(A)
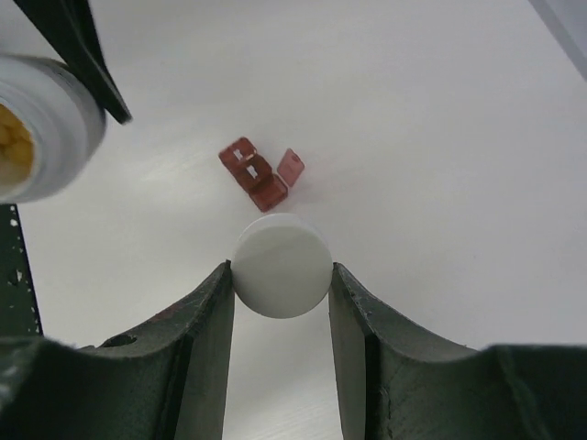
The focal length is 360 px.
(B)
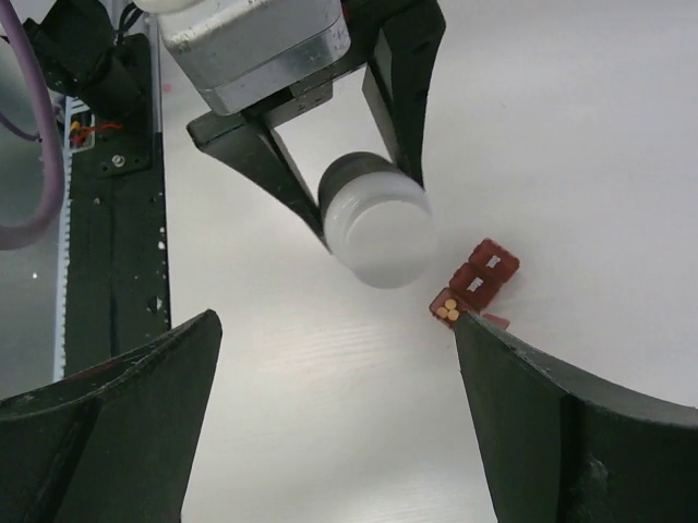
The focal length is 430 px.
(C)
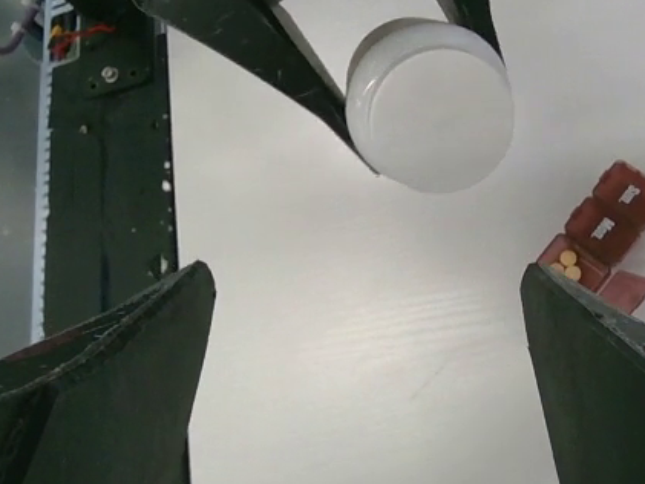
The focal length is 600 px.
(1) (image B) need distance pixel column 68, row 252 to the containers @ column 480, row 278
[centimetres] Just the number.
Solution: 44.7
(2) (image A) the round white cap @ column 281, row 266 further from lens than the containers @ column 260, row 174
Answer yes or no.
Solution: no
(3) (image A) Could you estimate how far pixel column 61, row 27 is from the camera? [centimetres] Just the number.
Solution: 13.9
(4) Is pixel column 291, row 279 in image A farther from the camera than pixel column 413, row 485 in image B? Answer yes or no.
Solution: no
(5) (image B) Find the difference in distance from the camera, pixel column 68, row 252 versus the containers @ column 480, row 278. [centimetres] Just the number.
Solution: 9.9
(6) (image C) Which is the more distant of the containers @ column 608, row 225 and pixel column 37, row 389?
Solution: containers @ column 608, row 225
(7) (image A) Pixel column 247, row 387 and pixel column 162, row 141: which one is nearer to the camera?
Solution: pixel column 247, row 387
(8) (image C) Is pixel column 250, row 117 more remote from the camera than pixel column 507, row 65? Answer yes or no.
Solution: yes
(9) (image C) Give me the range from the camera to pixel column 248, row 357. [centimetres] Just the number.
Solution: 43.8
